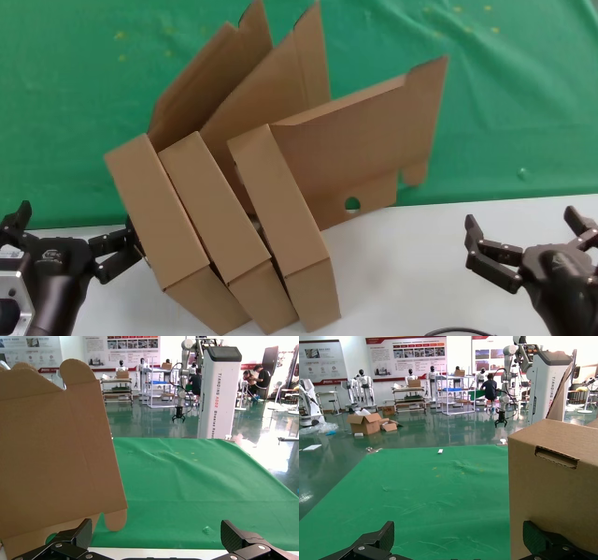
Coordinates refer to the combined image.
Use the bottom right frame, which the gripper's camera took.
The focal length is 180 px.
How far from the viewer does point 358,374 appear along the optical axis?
5.75m

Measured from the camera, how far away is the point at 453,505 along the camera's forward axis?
1.705 feet

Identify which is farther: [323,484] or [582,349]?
[582,349]

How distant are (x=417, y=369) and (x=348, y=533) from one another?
629.5 cm

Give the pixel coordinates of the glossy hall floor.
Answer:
[415, 429]

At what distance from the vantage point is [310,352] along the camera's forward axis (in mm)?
5426

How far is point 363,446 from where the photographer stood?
314.0cm

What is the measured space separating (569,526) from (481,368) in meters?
6.36

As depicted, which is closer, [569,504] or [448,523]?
[569,504]

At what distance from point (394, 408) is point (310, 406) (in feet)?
6.83

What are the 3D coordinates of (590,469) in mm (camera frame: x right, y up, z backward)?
(99, -16, -126)

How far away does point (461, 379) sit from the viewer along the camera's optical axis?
5206 millimetres

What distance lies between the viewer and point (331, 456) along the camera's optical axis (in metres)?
2.85

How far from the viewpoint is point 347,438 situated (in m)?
3.62

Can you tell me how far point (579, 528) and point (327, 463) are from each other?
311.2 centimetres

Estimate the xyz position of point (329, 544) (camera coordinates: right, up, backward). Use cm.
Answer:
(-27.1, -22.3, -41.6)

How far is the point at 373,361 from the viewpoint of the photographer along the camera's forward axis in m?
5.83
